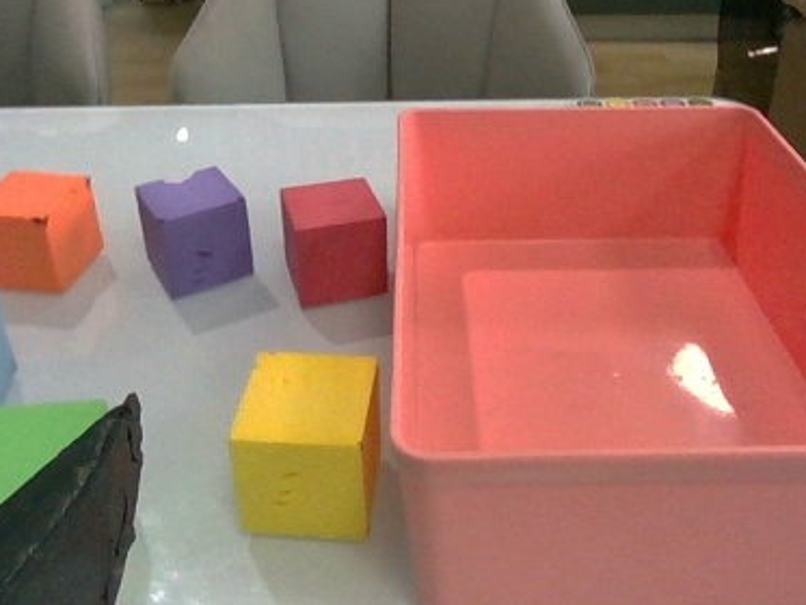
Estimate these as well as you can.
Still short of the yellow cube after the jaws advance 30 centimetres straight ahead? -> no
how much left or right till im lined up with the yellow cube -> left: 4.6 centimetres
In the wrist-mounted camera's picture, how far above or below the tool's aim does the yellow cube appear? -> down: 20.1 centimetres
